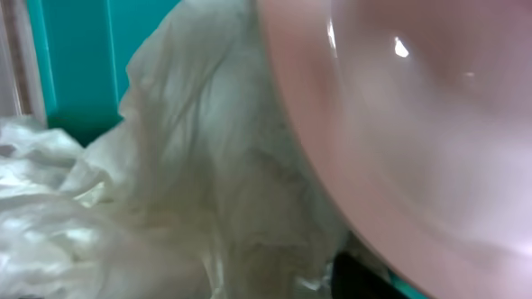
The pink plate at (417, 140) sits 2.5 inches from the gripper's fingertips.
